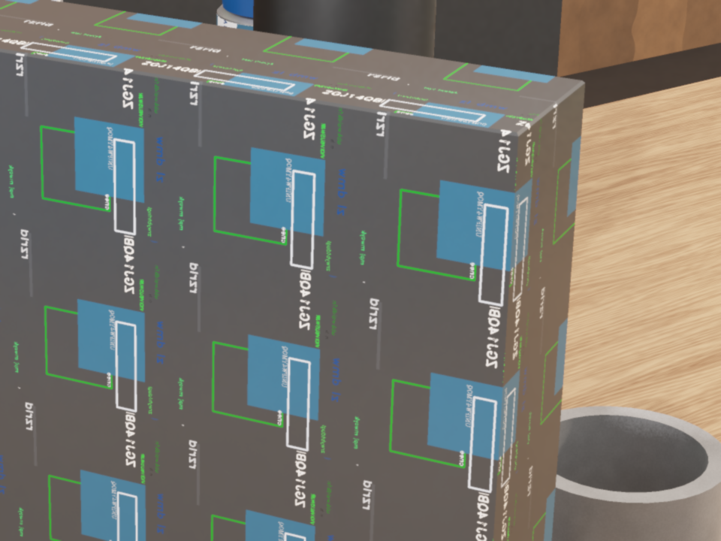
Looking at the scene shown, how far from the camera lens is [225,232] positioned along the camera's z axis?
2.094 feet

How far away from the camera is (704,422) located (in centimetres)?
109.0

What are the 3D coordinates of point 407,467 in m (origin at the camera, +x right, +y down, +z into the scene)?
(0.014, 0.058, 0.640)

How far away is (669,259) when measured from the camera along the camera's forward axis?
51.21 inches

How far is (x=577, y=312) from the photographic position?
4.001 feet

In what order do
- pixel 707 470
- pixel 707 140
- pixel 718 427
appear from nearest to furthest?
1. pixel 707 470
2. pixel 718 427
3. pixel 707 140

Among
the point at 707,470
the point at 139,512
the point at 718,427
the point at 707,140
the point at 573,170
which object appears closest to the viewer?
the point at 573,170

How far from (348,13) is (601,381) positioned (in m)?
0.26

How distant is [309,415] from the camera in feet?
2.12

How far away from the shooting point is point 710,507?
36.32 inches

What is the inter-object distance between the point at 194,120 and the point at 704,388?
1.833ft

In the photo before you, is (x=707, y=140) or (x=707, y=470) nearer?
(x=707, y=470)

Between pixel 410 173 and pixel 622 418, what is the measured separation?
1.316 feet

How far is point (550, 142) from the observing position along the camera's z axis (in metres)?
0.62

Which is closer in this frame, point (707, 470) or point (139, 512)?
point (139, 512)

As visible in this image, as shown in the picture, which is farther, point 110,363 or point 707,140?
point 707,140

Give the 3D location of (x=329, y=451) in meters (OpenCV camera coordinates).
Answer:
(-0.009, 0.054, 0.649)

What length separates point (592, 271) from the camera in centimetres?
127.8

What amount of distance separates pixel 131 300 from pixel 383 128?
106 millimetres

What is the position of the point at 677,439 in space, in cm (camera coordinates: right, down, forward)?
(14.2, 7.6, 97.3)

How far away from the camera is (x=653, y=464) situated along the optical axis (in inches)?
38.80

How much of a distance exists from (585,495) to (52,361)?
12.00 inches

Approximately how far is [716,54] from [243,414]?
14.394 ft
